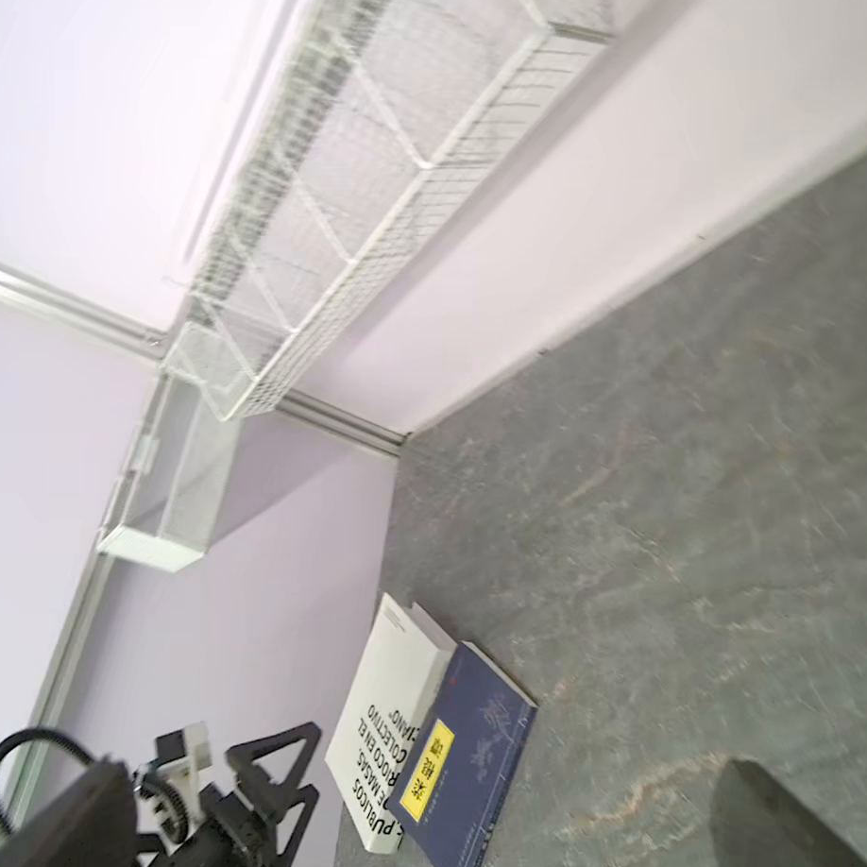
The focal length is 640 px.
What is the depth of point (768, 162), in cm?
54.2
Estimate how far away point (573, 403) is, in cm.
69.2
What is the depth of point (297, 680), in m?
0.896
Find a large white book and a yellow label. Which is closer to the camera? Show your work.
Large white book: at (408, 650), depth ≈ 73.8 cm
Yellow label: at (421, 783), depth ≈ 67.0 cm
Comparison: 67.0 < 73.8
Closer: yellow label
